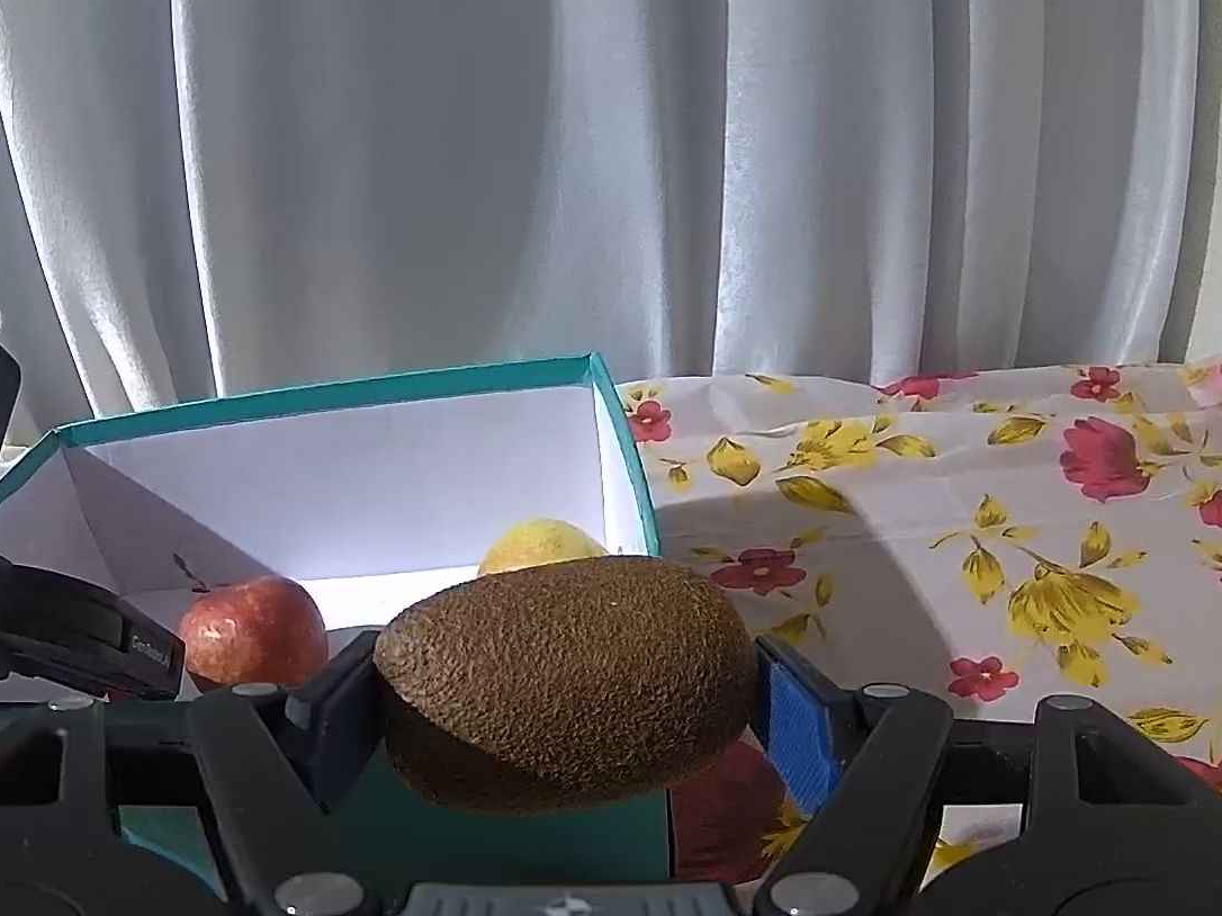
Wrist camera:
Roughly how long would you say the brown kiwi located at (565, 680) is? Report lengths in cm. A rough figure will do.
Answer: My estimate is 6 centimetres.
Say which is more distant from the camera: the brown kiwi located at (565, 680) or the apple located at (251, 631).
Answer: It would be the apple.
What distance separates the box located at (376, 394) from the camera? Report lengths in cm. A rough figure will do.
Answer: Estimated at 38 centimetres.
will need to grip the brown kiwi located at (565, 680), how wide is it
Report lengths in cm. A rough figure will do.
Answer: My estimate is 4 centimetres.
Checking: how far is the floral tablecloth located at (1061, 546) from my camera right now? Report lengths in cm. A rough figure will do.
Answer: Maybe 38 centimetres.
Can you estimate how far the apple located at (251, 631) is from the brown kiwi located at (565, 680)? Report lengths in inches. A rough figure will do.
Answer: Around 9 inches.
